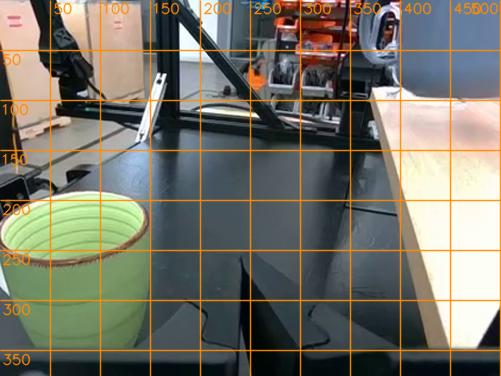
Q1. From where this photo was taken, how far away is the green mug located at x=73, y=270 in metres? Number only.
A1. 0.210

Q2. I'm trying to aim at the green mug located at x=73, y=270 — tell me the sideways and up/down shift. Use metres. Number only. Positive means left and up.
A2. 0.079, -0.053

